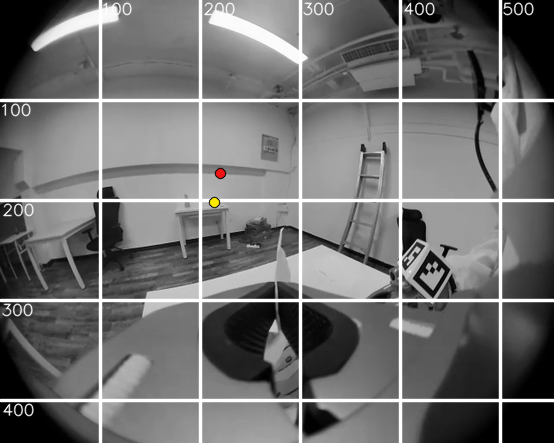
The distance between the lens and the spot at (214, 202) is 2.11 m.
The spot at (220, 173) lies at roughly 2.03 m from the camera.
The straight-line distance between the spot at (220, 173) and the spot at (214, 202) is 0.51 m.
